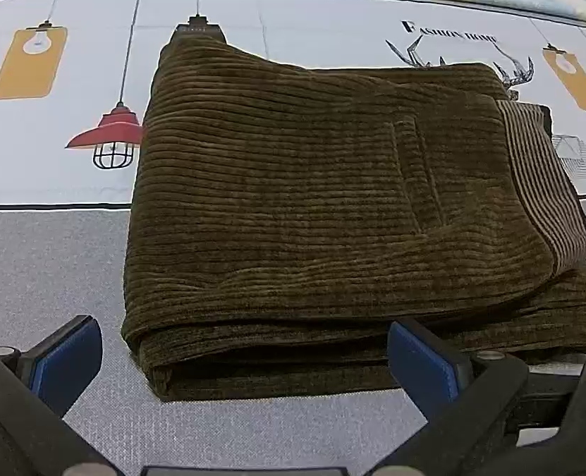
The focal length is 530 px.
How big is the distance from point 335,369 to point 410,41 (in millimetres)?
393

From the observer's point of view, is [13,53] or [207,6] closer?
[13,53]

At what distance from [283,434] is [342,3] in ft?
1.573

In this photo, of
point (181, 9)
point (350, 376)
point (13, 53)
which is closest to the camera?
point (350, 376)

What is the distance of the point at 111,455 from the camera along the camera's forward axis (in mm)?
246

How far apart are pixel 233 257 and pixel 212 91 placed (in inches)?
5.11

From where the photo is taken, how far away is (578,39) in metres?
0.615

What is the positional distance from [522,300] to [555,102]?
0.311 meters

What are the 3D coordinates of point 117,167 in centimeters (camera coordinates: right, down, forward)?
(-13.2, -5.2, 37.4)

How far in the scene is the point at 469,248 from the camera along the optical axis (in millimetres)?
291

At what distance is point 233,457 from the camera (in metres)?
0.257

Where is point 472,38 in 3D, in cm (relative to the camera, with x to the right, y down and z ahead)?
(21.6, -23.0, 55.9)

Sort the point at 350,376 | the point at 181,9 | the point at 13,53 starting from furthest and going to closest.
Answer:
the point at 181,9 > the point at 13,53 > the point at 350,376

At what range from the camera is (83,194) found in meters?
0.354

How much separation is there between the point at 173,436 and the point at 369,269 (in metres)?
0.138

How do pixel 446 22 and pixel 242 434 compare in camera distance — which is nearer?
pixel 242 434

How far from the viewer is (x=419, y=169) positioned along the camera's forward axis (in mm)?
338

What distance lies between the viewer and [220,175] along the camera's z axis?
32.1 centimetres

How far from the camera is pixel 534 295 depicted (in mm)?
306

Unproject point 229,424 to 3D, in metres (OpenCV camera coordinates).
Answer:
(-0.033, 0.101, 0.268)

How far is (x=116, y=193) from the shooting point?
0.360m

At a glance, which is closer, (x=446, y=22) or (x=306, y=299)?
(x=306, y=299)
